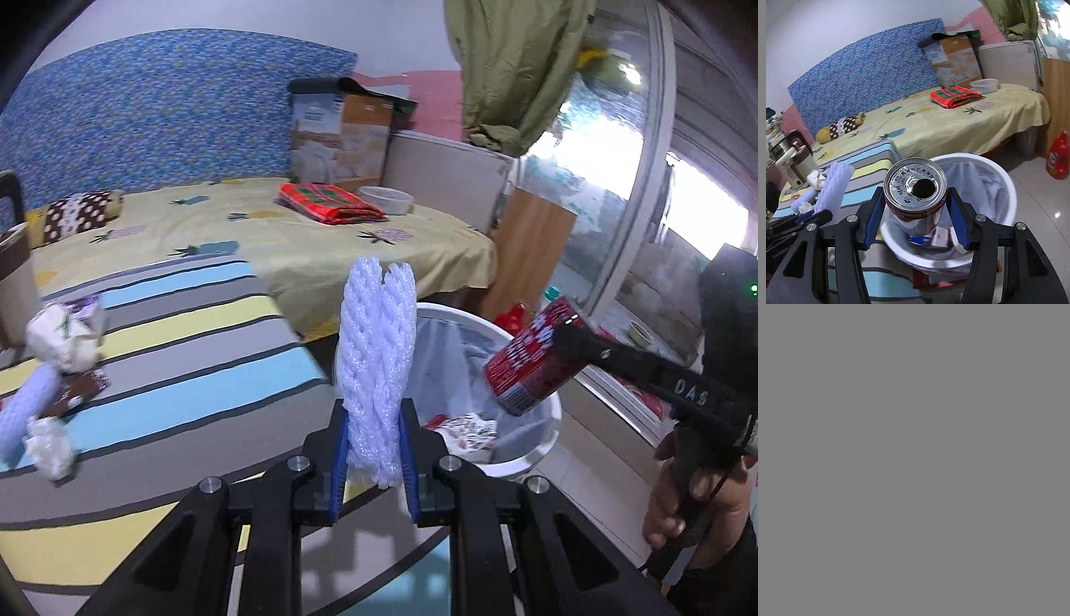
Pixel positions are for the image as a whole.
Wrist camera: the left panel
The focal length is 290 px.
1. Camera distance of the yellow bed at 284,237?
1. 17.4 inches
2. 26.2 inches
2. 26.2 inches
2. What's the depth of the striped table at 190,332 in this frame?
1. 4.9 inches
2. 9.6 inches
2. 9.6 inches
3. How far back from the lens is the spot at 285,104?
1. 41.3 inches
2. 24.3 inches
1. 41.3 inches
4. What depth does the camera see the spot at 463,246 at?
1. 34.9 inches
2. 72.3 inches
1. 34.9 inches
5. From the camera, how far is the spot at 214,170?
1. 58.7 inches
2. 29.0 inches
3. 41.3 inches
3. 41.3 inches
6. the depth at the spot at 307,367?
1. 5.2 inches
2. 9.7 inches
2. 9.7 inches
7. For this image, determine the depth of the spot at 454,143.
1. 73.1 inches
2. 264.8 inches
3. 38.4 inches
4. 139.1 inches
3. 38.4 inches
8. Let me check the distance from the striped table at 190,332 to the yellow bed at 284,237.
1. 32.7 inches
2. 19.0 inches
2. 19.0 inches
